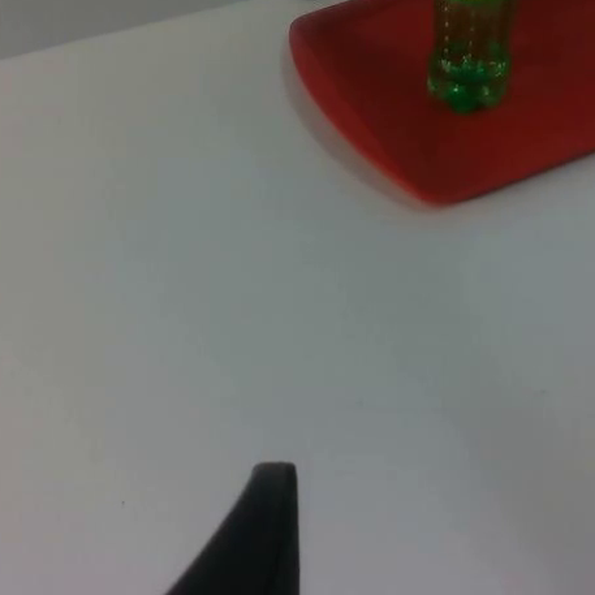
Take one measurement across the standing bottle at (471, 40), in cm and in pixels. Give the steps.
Physical size ≈ 5.3 cm
Opposite edges: (435, 39), (509, 42)
Size in the image = √((509 - 435)² + (42 - 39)²) = 74 px
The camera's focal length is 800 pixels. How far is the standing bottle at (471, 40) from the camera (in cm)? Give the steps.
Distance = focal length × physical size / size in the image = 800 × 5.3 / 74 = 57.3 cm
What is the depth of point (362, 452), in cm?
44.0
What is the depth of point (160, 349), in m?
0.49
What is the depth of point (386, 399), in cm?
46.0
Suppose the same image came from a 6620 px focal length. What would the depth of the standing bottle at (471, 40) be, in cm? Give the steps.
Distance = focal length × physical size / size in the image = 6620 × 5.3 / 74 = 474.1 cm
